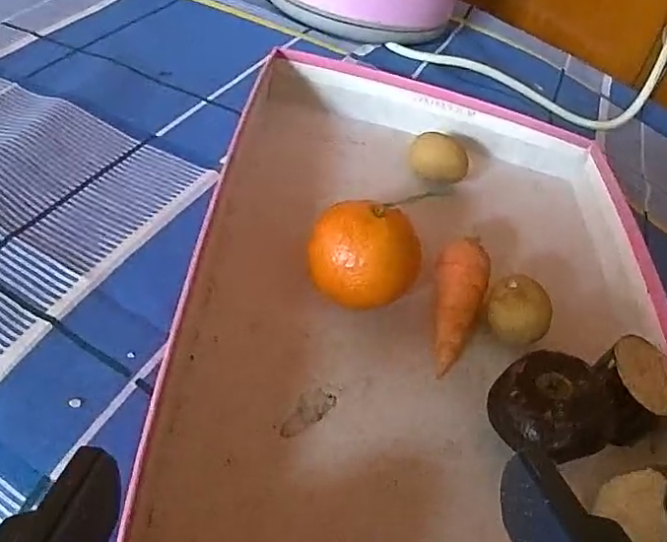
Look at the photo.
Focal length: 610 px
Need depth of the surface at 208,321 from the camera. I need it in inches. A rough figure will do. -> 8 inches
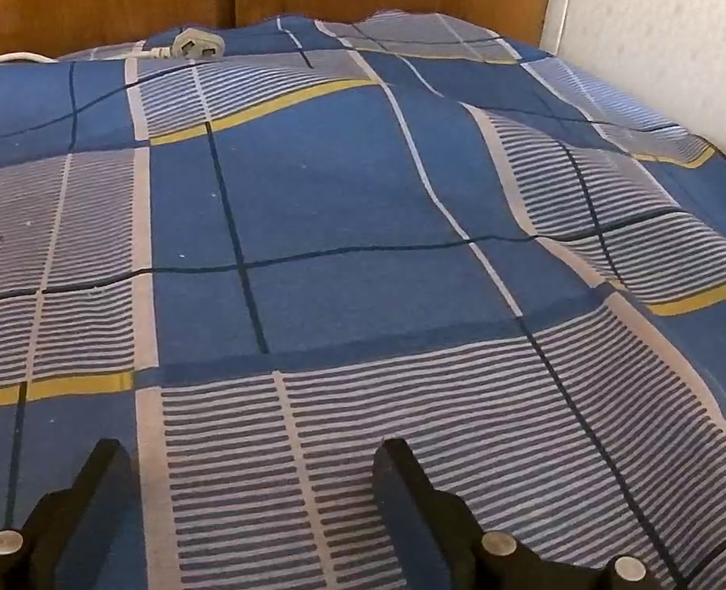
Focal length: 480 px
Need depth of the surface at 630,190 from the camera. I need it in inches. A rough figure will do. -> 8 inches
